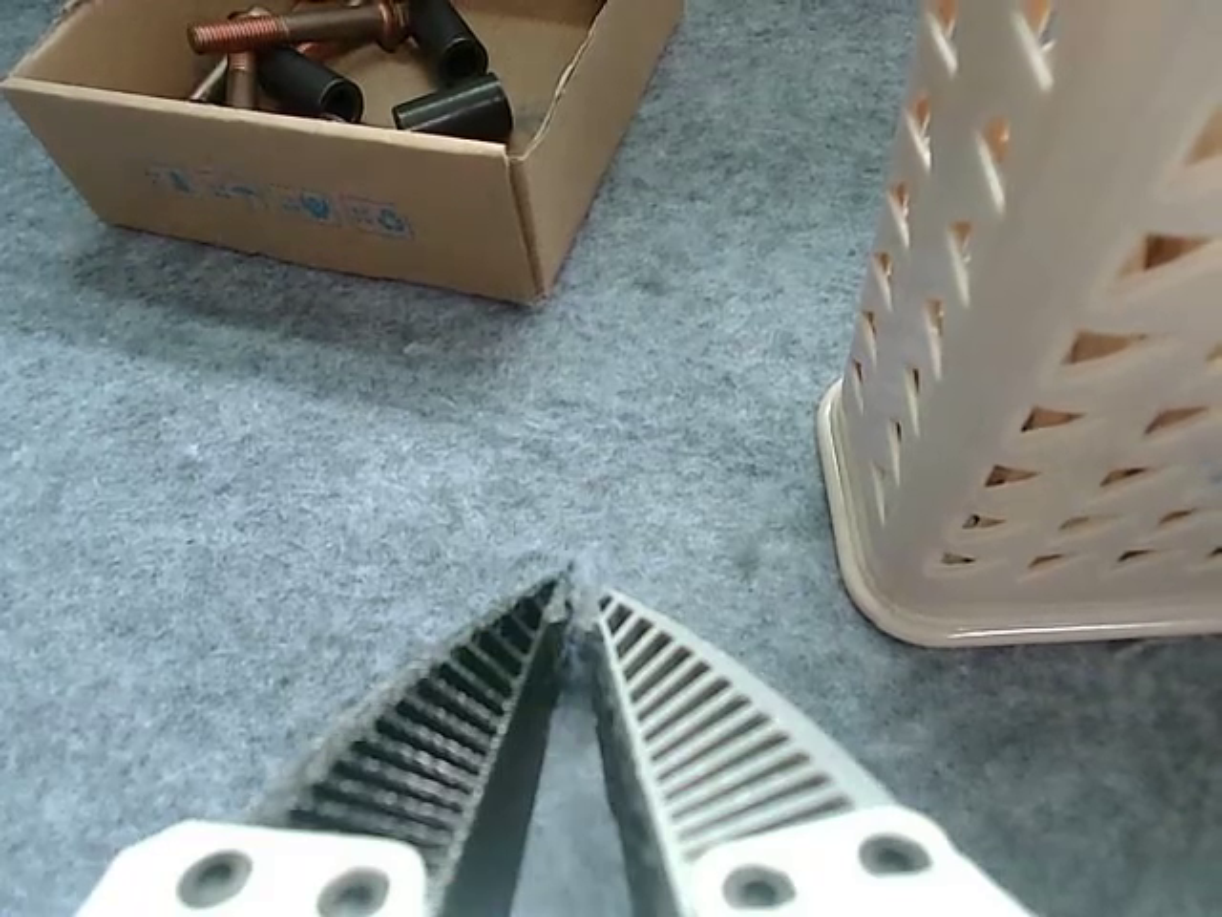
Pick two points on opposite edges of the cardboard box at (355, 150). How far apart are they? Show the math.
Physical span ≈ 16.1 cm
Endpoints: (48, 150), (613, 150)
Span in the image = 613 - 48 = 565 px
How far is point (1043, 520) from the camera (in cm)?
14.1
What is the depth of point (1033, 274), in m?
0.101
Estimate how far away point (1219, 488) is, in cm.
13.2
